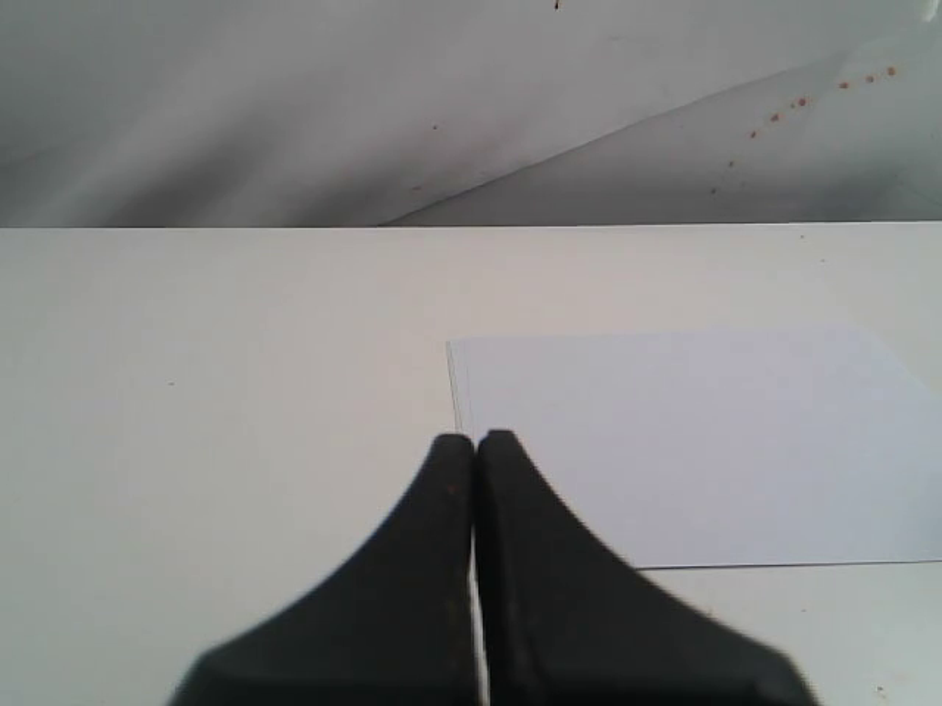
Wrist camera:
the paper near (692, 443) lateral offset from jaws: right by 14 centimeters
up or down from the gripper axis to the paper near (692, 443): down
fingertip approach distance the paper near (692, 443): 30 centimeters
